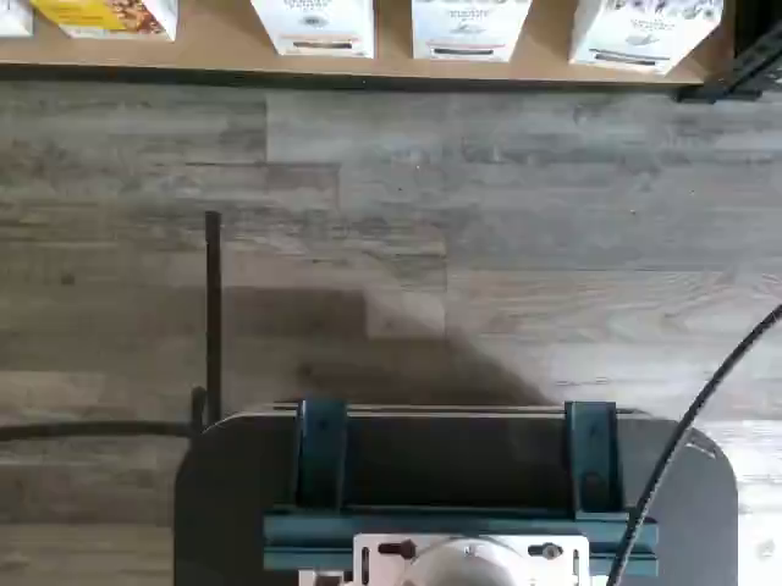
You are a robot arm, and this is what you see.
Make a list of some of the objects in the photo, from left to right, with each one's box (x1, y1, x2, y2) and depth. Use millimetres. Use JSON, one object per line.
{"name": "white box", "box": [412, 0, 532, 62], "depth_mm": 876}
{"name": "white box", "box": [571, 0, 723, 74], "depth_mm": 865}

